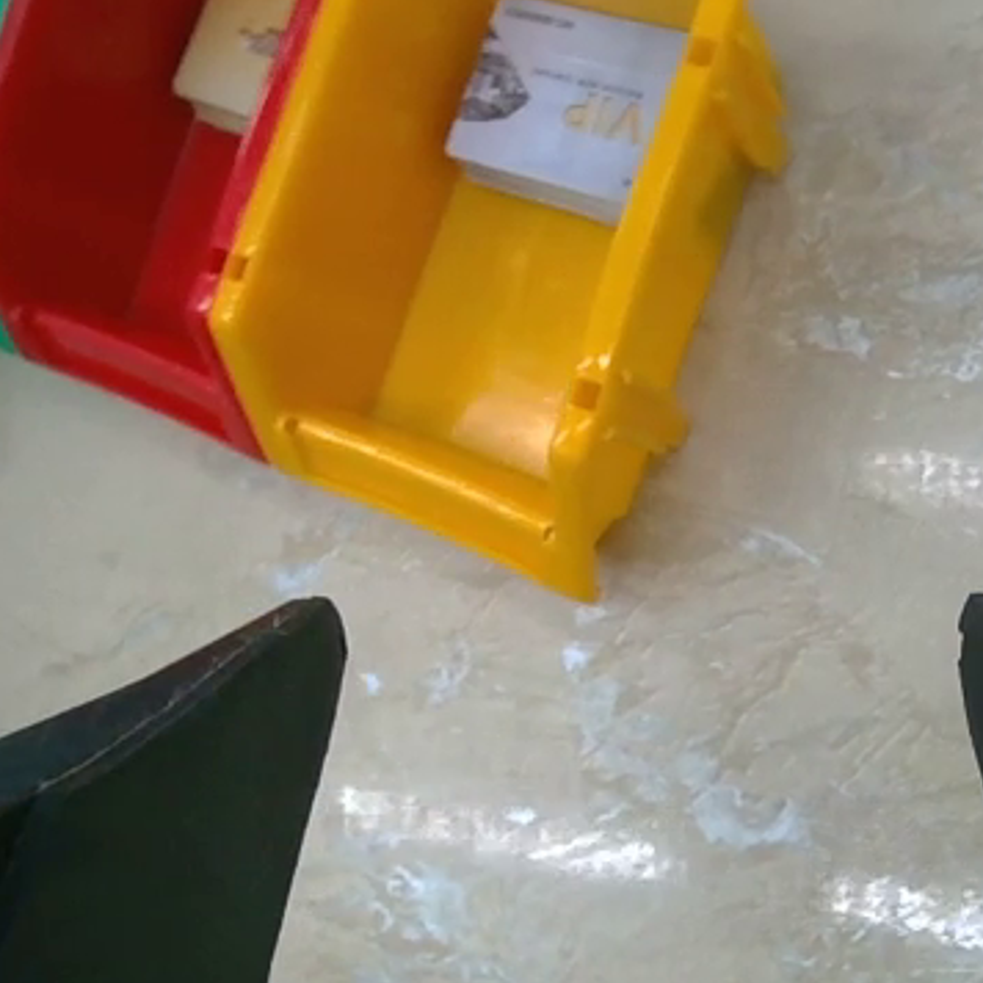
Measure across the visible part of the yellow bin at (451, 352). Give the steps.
True size ≈ 12.8 cm
Opposite edges: (283, 121), (711, 277)
Size in the image = √((711 - 283)² + (277 - 121)²) = 456 px
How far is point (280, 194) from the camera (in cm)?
29.9
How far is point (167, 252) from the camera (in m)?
0.408
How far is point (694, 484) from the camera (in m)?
0.336
